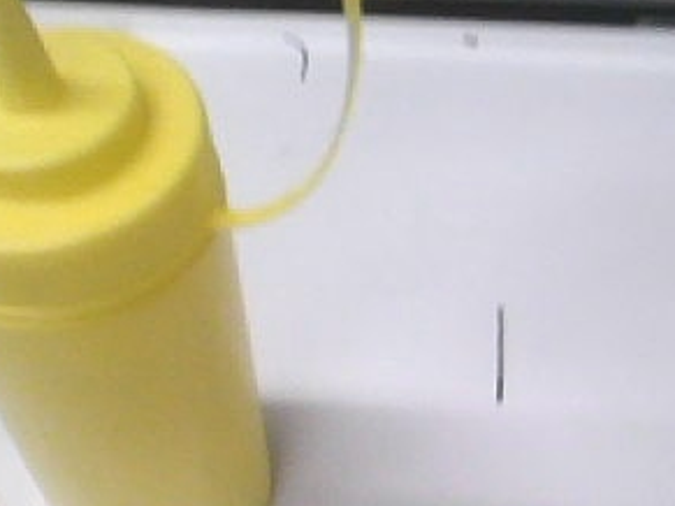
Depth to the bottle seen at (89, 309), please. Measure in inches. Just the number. 8.4
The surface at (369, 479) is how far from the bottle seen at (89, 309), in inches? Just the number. 6.2
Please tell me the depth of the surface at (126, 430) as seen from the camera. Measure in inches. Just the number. 9.9
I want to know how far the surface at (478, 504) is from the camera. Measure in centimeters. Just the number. 34.3
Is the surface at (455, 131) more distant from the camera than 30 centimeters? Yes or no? Yes.
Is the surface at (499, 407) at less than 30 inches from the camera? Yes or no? Yes.
